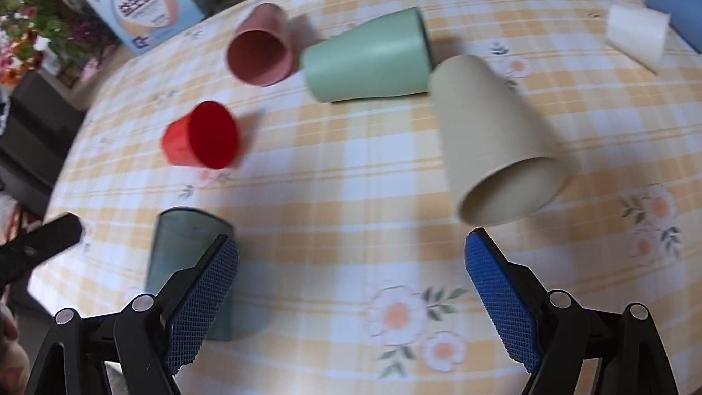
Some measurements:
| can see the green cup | yes |
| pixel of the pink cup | (263,46) |
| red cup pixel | (203,135) |
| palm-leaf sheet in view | no |
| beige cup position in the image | (495,138) |
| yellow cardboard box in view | no |
